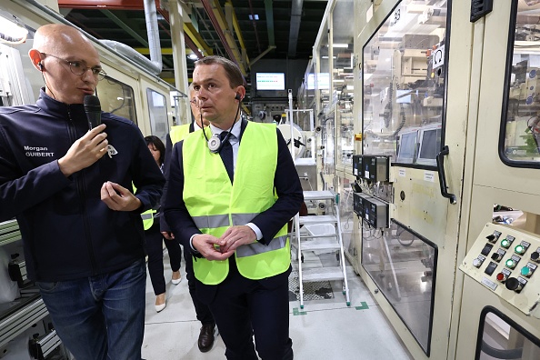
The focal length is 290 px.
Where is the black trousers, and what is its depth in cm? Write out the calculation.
Position in the image: (191, 286)
Endpoints: (184, 252), (206, 324)
Apparent size = sqrt((206 - 184)**2 + (324 - 252)**2) = 75 px
True size ~ 43.0 cm
Depth = focal length * true size / apparent size = 290 * 43.0 / 75 = 166.3 cm
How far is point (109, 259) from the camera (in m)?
0.97
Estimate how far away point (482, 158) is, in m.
1.00
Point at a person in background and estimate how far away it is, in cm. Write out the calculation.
Position in the image: (166, 232)
Endpoints: (190, 86), (203, 352)
Apparent size = sqrt((203 - 190)**2 + (352 - 86)**2) = 266 px
True size ~ 151.5 cm
Depth = focal length * true size / apparent size = 290 * 151.5 / 266 = 165.2 cm
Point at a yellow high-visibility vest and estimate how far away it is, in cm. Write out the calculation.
Position in the image: (235, 201)
Endpoints: (207, 128), (247, 277)
Apparent size = sqrt((247 - 207)**2 + (277 - 128)**2) = 154 px
True size ~ 54.5 cm
Depth = focal length * true size / apparent size = 290 * 54.5 / 154 = 102.6 cm
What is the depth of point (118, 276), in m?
1.00
